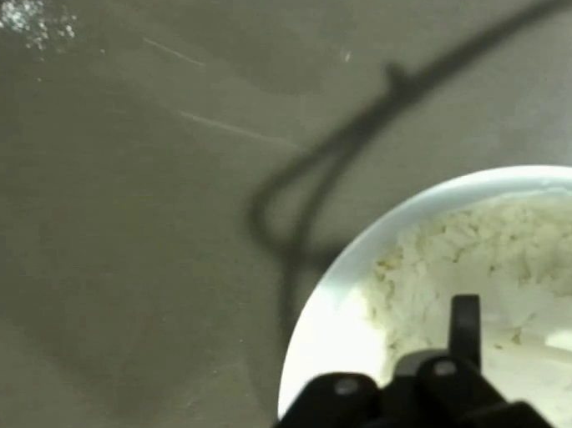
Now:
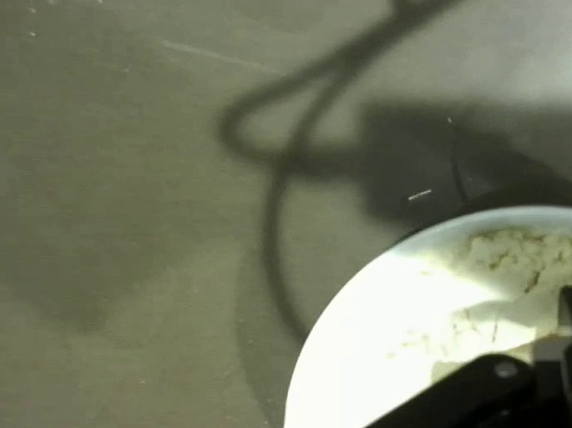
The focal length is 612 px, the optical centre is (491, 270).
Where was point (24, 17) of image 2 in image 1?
[40, 68]
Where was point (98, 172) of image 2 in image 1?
[92, 207]
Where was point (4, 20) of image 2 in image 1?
[22, 70]
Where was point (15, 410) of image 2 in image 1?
out of view
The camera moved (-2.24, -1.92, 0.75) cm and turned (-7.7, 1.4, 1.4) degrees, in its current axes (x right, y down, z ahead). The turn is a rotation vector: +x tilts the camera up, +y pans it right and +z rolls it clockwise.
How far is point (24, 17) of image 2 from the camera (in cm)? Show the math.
Match in image 1: (40, 68)
Lens distortion: small
Without the rotation = (40, 68) rotated by (7.7, -1.4, -1.4) degrees = (-16, -21)
Shift in x = -16 - 24 = -40 px
Pixels from centre = -16 - 491 = -507 px
Depth = (focal length * move right - pixels from centre * move ahead) / shift = (612 * (-2.24) - (-507) * 0.75) / (-40) = (-1370.88 - (-380.25)) / (-40) = -990.63 / (-40) = 24.8 cm
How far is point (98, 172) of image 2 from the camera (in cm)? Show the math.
Match in image 1: (92, 207)
Lens distortion: small
Without the rotation = (92, 207) rotated by (7.7, -1.4, -1.4) degrees = (58, 131)
Shift in y = 131 - 172 = -41 px
Pixels from centre = 131 - 270 = -139 px
Depth = (focal length * move down - pixels from centre * move ahead) / shift = (612 * (-1.92) - (-139) * 0.75) / (-41) = (-1175.04 - (-104.25)) / (-41) = -1070.79 / (-41) = 26.1 cm
